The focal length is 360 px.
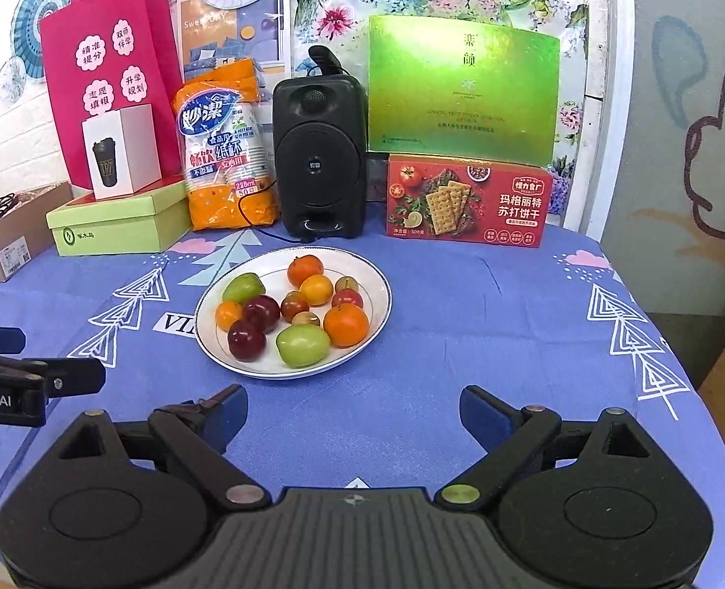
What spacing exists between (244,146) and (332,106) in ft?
0.53

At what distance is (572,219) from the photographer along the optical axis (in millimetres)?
573

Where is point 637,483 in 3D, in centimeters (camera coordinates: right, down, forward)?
(5.3, 3.6, 4.8)

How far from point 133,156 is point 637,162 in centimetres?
86.2

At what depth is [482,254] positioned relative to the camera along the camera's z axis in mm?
463

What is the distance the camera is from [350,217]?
492mm

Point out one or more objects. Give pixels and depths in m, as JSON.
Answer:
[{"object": "white plate", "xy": [276, 369], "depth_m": 0.313}, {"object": "black speaker", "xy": [319, 156], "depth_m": 0.449}, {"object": "green gift box", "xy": [463, 88], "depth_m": 0.429}, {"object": "red cracker box", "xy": [468, 201], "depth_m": 0.461}]

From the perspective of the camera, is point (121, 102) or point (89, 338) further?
point (121, 102)

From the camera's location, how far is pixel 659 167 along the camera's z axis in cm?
48.7

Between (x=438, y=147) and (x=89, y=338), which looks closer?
(x=89, y=338)

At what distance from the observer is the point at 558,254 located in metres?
0.47

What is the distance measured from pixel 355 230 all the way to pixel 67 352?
40.7 centimetres

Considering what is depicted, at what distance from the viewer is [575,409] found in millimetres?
262

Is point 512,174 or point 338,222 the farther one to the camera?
point 338,222

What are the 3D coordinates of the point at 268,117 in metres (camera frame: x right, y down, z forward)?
(-0.152, -0.287, 0.535)

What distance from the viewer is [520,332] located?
1.144 ft

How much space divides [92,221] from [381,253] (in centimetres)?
47.1

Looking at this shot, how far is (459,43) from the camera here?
397 millimetres
